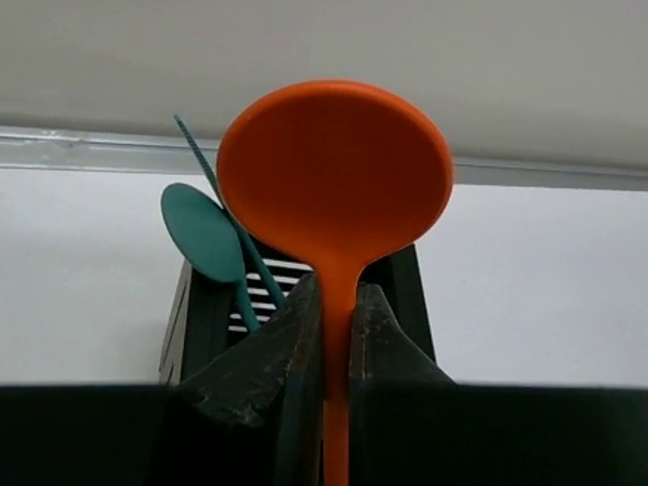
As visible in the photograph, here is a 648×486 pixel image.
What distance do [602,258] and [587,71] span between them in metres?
0.181

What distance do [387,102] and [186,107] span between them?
39.7 centimetres

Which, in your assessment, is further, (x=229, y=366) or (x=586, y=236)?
(x=586, y=236)

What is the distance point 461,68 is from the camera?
0.498 meters

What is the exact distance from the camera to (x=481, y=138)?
1.919 feet

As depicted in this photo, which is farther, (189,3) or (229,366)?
(189,3)

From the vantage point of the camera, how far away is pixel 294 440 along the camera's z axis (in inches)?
3.15

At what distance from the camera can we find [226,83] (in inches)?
18.14

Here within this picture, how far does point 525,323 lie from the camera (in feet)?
1.524

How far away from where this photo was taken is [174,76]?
0.445 metres

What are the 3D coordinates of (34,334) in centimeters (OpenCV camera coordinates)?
(-16.2, 5.1, 33.8)

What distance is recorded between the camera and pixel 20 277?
35.6 cm

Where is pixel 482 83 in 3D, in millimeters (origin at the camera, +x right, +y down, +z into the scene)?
(145, -145, 520)

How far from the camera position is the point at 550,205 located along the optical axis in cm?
57.8

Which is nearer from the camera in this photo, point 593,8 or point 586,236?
point 593,8

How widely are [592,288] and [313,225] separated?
1.562 ft

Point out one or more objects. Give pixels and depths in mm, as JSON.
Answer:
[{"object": "teal spoon", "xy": [203, 231], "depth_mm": 226}, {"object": "orange spoon", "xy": [332, 175], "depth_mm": 111}]

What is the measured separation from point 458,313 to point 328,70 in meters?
0.220
